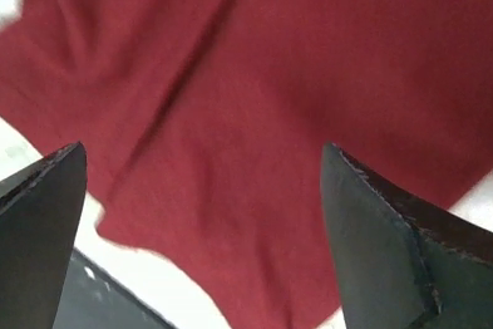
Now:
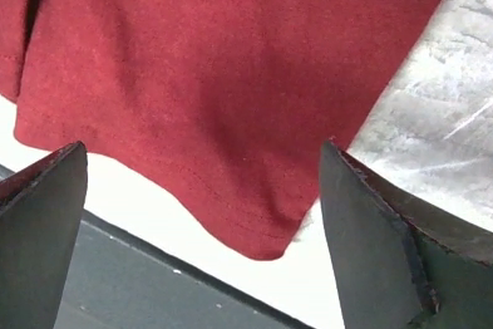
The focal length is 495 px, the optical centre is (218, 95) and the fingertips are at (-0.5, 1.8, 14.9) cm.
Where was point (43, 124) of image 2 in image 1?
[123, 227]
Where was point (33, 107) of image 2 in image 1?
[119, 213]
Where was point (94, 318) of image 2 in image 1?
out of view
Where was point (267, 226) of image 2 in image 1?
out of view
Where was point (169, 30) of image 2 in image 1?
[243, 185]
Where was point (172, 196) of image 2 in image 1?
[213, 303]
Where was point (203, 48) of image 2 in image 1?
[265, 202]
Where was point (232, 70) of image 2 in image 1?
[283, 220]
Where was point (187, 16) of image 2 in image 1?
[259, 178]
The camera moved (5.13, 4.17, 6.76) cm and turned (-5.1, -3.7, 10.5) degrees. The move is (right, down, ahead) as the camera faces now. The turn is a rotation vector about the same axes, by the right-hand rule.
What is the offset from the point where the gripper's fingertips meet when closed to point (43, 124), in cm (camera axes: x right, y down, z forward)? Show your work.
Same point in image 1: (123, 227)
Lens distortion: small
With the camera's turn undone = (123, 227) rotated by (5.1, 3.7, -10.5) degrees = (178, 192)
Parallax in x = 178 − 43 = 135 px
Pixels from centre = 178 − 218 = -40 px
Depth = (focal length × move right − pixels from centre × move ahead) / parallax = (495 × 5.13 − (-40) × 6.76) / 135 = (2539.35 − (-270.4)) / 135 = 2809.75 / 135 = 20.8 cm
Right of the camera = (x − centre x) × depth / focal length = (43 − 218) × 20.8 / 495 = -7.4 cm
Down from the camera = (y − centre y) × depth / focal length = (124 − 95) × 20.8 / 495 = 1.2 cm
From the fingertips = (right, down, depth) − fingertips = (-7.4, 1.2, 20.8) − (-0.5, 1.8, 14.9) = (-6.9, -0.6, 5.9) cm
Between the fingers? no
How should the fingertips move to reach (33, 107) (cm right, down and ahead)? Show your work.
Same point in image 1: (119, 213)
Lens distortion: small
With the camera's turn undone = (119, 213) rotated by (5.1, 3.7, -10.5) degrees = (172, 179)
Parallax in x = 172 − 33 = 139 px
Pixels from centre = 172 − 218 = -46 px
Depth = (focal length × move right − pixels from centre × move ahead) / parallax = (495 × 5.13 − (-46) × 6.76) / 139 = (2539.35 − (-310.96)) / 139 = 2850.31 / 139 = 20.5 cm
Right of the camera = (x − centre x) × depth / focal length = (33 − 218) × 20.5 / 495 = -7.7 cm
Down from the camera = (y − centre y) × depth / focal length = (107 − 95) × 20.5 / 495 = 0.5 cm
From the fingertips = (right, down, depth) − fingertips = (-7.7, 0.5, 20.5) − (-0.5, 1.8, 14.9) = (-7.2, -1.3, 5.6) cm
Between the fingers? no
